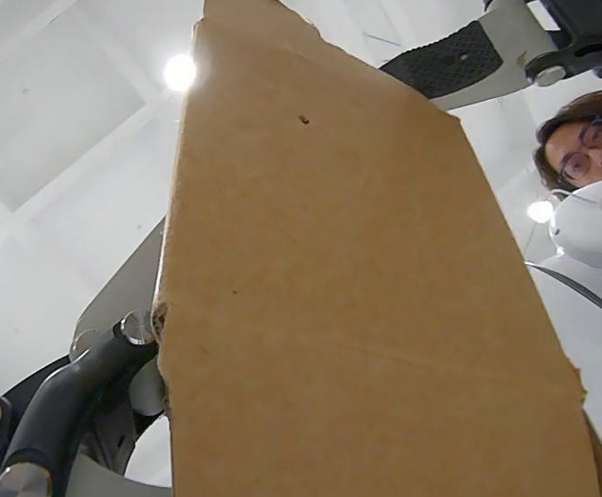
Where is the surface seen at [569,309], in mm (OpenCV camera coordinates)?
(218, 49, 401)

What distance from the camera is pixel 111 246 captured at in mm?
3714

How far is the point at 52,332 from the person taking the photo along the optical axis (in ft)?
12.543

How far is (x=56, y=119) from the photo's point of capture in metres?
3.162

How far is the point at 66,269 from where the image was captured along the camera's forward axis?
3.652 metres

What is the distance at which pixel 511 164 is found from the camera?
4171mm

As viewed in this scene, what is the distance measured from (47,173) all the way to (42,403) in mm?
3941

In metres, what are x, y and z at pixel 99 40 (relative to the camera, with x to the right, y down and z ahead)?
(-1.604, -1.657, 3.026)

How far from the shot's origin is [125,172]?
3.511m

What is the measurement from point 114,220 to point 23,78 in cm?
142.2

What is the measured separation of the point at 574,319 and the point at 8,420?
1.383ft

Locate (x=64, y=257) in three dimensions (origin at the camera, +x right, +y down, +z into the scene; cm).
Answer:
(-216.9, 10.9, 361.1)

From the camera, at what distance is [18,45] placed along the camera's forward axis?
284.8 cm

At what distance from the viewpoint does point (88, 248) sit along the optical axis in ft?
11.988

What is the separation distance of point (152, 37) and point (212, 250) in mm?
3728

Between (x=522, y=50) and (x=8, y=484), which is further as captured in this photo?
(x=522, y=50)

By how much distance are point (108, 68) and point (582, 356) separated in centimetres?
364.1

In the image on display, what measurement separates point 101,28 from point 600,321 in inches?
143.89

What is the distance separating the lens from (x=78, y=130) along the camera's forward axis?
10.673 ft
